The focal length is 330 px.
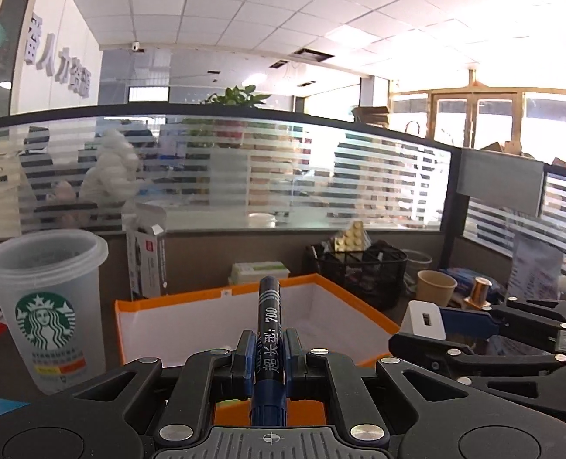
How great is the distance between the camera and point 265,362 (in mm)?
115

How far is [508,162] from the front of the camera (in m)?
0.59

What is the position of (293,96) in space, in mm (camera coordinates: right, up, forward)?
(202, 2358, 5430)

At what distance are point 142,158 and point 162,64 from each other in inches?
192.49

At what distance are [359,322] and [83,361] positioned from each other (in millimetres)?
346

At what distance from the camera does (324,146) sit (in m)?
0.60

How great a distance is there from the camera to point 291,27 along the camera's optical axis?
3.56m

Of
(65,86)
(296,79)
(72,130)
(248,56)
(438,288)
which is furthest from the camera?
(296,79)

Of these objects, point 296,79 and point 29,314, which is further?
point 296,79

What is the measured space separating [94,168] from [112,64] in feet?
15.96

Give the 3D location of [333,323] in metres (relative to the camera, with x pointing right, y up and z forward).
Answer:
(0.072, -0.132, 0.445)

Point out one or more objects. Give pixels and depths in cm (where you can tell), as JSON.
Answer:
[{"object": "dark blue marker pen", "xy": [269, 328], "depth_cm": 13.1}, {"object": "charger", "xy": [424, 319], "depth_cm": 20.1}, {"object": "orange box", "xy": [202, 300], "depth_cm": 39.1}, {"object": "frosted glass partition", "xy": [228, 175]}]

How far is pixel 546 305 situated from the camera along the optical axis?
17.7 centimetres

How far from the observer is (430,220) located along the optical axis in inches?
29.36

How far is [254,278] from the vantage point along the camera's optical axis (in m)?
0.55

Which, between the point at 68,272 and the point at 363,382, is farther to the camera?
the point at 68,272

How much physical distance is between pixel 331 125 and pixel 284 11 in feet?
11.00

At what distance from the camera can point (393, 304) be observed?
0.62 meters
